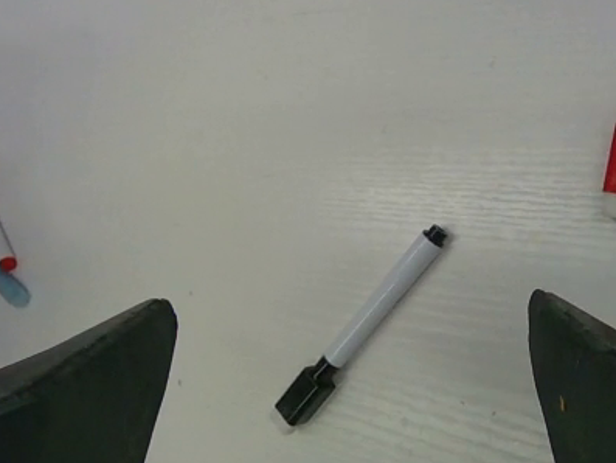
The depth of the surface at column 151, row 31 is 34 cm.
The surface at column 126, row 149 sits 34 cm from the camera.
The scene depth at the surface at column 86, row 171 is 36 cm.
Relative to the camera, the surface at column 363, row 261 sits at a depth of 25 cm.
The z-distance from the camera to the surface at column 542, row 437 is 21 cm.
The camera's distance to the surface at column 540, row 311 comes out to 13 cm.
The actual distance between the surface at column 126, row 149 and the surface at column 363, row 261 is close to 16 cm.
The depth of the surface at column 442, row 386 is 23 cm.
